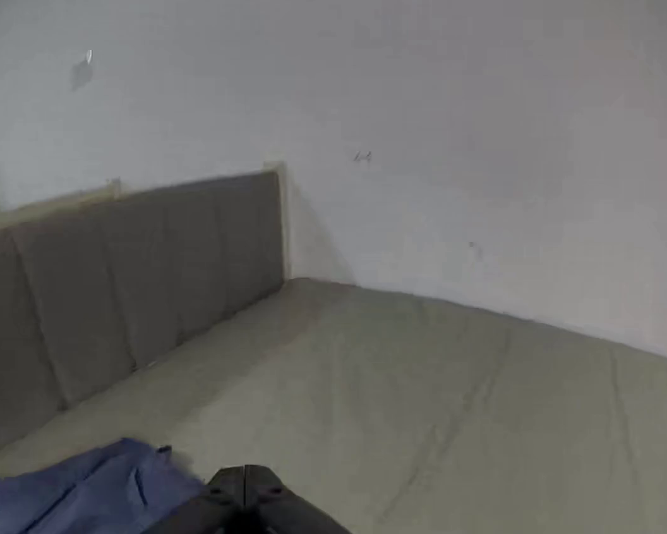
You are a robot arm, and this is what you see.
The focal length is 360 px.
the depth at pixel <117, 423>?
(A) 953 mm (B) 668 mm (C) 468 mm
(C)
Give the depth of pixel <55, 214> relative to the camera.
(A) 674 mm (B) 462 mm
(B)
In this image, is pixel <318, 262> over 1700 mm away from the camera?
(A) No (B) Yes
(A)
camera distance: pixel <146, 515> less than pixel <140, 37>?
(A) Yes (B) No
(A)
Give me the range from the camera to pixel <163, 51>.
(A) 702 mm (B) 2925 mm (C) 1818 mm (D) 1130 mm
(D)
